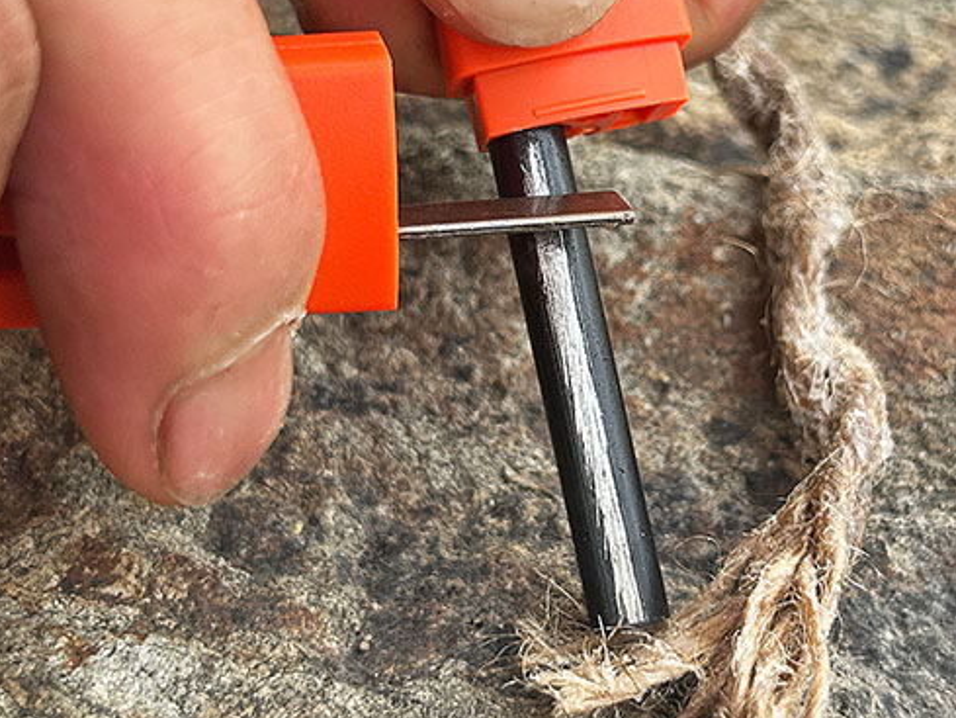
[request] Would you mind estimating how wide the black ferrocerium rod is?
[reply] 6 millimetres
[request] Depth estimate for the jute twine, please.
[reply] 186 millimetres
